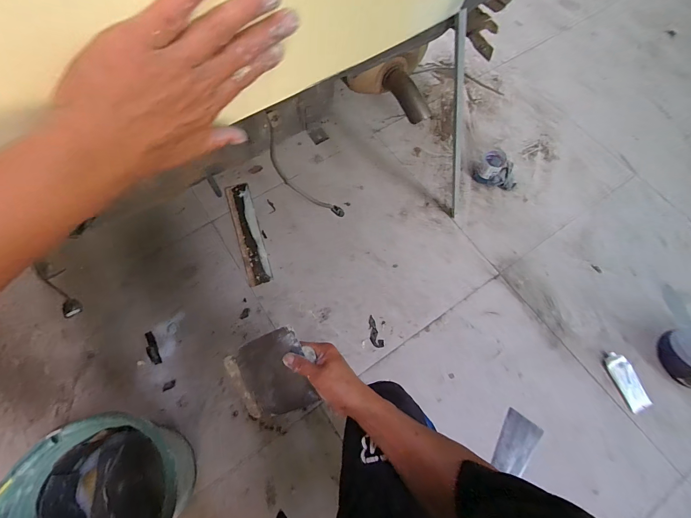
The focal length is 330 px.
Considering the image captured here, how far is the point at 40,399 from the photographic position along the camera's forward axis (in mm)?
777

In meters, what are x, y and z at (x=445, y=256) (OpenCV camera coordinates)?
(0.275, -0.006, 0.907)

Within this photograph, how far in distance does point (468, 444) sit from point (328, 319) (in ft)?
1.44

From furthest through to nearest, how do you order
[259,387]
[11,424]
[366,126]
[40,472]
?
[366,126], [11,424], [40,472], [259,387]

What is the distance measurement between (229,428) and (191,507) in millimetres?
158

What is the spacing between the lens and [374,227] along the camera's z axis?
94.7cm

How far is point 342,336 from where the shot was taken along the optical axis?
2.727ft

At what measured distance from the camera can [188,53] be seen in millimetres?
210

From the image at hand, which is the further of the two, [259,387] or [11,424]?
[11,424]

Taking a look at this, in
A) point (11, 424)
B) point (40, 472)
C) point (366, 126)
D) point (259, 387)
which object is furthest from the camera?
point (366, 126)

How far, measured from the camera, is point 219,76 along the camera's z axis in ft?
0.77

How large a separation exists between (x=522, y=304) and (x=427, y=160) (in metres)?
0.51

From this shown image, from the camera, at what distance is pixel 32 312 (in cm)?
82.9

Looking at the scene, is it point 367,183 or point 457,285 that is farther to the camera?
point 367,183

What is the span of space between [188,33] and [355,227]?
2.477 ft

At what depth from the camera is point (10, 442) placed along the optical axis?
737 mm

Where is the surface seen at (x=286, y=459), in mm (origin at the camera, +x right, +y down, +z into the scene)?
(-134, 454, 743)

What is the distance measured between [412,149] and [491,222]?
0.34 metres

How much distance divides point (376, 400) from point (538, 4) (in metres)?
1.51

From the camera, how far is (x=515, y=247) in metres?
0.94

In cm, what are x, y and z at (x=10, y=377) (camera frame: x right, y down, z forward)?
(-80.2, 28.6, 79.0)

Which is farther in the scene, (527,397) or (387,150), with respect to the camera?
(387,150)

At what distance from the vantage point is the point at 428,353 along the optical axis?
835 millimetres
